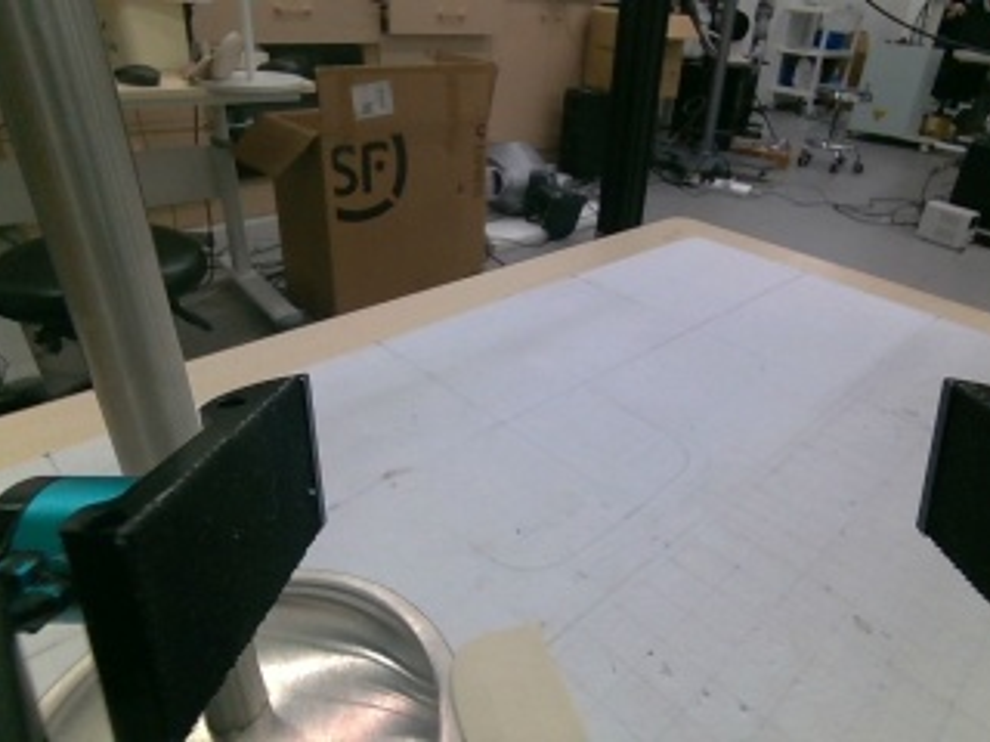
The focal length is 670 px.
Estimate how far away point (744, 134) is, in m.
3.869
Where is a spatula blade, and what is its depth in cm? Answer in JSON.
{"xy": [518, 681], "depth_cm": 25.2}
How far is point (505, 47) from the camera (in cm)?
299.0
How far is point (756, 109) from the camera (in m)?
4.211
